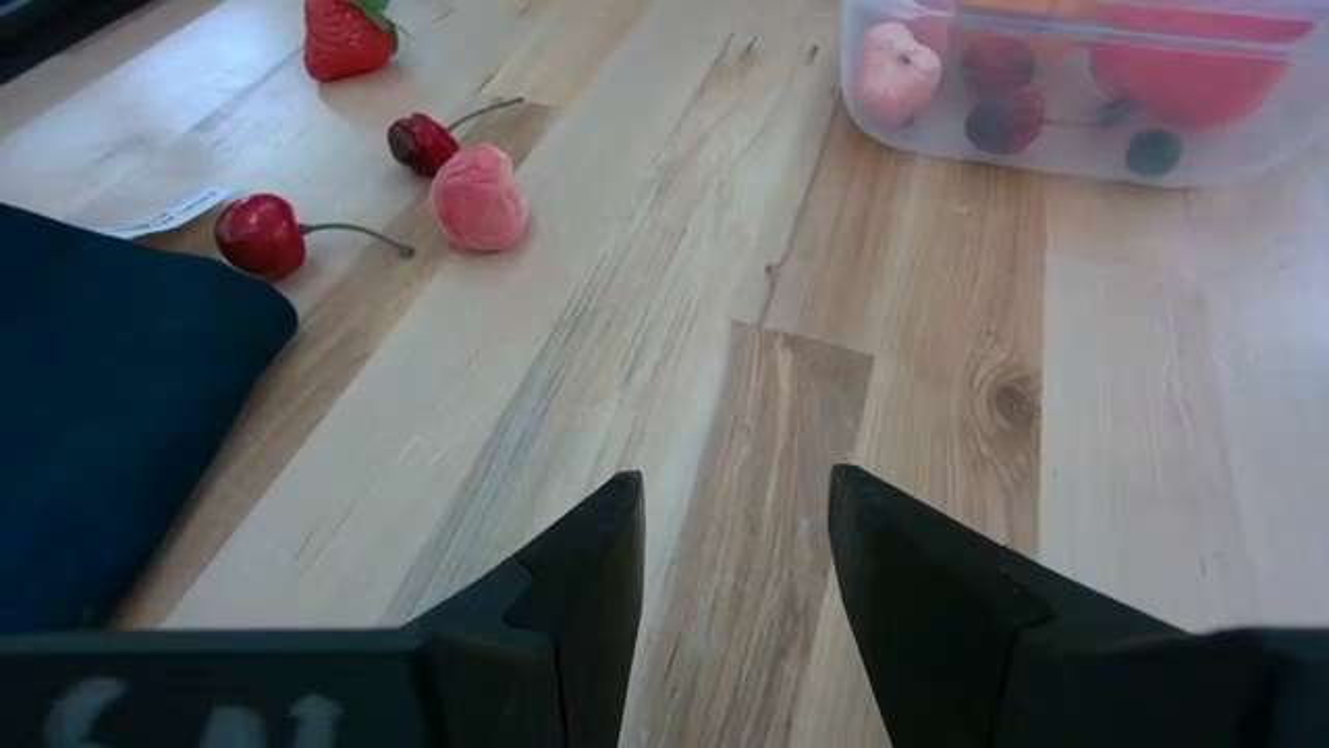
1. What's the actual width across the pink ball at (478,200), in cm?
2.6
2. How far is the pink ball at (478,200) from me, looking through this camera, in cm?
19.7
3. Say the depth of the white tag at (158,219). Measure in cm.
21.2
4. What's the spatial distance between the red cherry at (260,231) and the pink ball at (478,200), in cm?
6.2
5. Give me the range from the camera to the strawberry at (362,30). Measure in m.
0.258
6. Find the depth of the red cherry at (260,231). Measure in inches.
7.5
